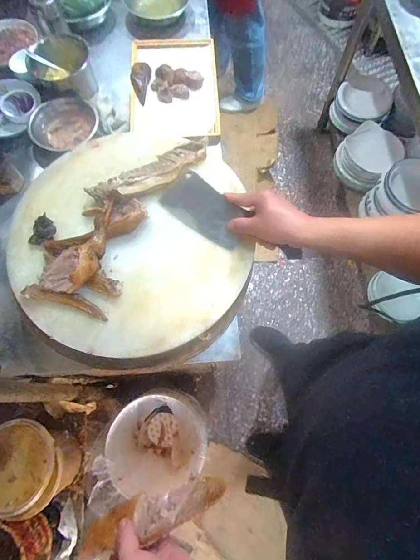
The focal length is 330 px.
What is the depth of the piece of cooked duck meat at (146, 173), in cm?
64.5
